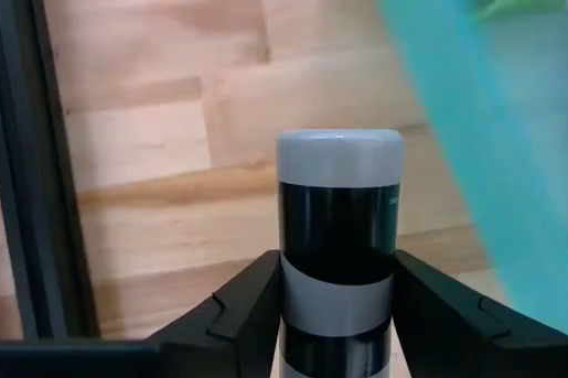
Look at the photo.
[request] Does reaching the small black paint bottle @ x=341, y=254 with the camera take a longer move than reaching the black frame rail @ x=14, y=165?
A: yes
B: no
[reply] B: no
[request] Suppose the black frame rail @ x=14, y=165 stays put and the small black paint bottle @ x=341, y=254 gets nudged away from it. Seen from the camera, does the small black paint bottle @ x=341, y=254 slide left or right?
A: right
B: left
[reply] A: right
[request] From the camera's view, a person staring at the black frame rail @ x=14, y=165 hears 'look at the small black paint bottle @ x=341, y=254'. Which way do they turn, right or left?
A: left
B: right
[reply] B: right
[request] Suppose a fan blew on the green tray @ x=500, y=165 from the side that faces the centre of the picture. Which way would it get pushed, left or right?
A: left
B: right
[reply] B: right
